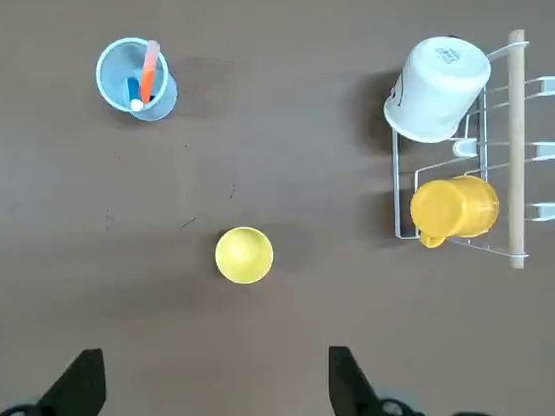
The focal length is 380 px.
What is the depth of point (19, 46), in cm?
56.2
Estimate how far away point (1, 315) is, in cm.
60.5
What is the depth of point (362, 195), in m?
0.57
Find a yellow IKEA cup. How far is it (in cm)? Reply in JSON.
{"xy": [243, 253], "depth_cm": 55.9}
